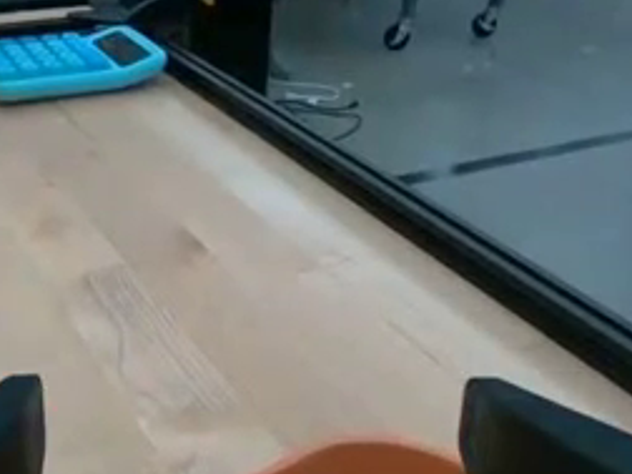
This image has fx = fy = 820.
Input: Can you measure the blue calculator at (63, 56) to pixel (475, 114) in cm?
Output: It comes to 280 cm.
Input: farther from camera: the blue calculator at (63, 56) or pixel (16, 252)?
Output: the blue calculator at (63, 56)
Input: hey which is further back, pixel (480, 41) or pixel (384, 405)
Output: Looks like pixel (480, 41).
